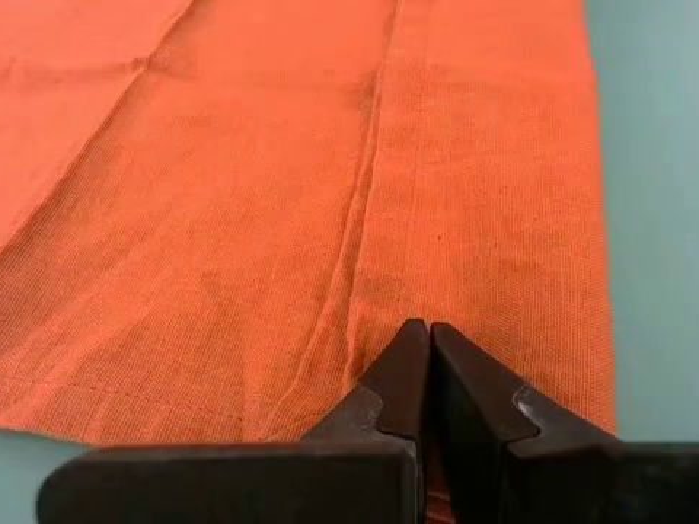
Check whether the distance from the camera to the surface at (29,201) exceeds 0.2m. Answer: No
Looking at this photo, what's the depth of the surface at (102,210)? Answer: 0.143m
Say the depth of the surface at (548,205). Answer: 0.128m
